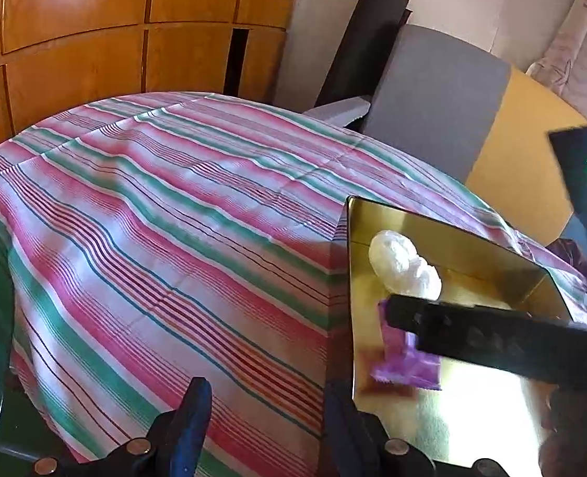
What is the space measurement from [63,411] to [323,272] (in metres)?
0.23

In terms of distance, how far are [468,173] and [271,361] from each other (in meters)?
0.95

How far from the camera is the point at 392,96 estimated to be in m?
0.94

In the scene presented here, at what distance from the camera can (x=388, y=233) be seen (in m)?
0.28

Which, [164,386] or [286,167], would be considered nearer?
[164,386]

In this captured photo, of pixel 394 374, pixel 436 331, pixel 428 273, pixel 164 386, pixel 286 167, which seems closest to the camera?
pixel 436 331

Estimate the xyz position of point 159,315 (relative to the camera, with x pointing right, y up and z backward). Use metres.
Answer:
(-0.095, -0.052, -0.207)

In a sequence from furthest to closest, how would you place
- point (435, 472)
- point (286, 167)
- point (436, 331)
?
point (286, 167) > point (436, 331) > point (435, 472)

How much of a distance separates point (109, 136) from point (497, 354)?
52.5 centimetres

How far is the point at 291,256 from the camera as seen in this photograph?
290 millimetres

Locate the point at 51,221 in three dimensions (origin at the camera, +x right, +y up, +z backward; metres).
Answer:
(-0.241, 0.030, -0.258)

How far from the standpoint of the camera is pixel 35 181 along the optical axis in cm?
30.8

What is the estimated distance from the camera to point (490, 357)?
3.73 inches

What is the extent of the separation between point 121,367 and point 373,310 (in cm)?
19.6

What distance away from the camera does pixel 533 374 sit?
0.08 metres

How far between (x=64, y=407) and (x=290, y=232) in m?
0.25

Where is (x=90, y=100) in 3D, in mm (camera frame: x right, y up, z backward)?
(-470, 363, -616)

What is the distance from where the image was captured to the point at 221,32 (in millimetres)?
895

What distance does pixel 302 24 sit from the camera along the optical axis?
1192mm

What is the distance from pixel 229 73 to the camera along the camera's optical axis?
1058mm

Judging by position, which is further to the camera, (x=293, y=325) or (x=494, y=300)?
(x=494, y=300)

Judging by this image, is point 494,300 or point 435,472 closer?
point 435,472

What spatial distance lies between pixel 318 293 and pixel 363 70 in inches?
39.65
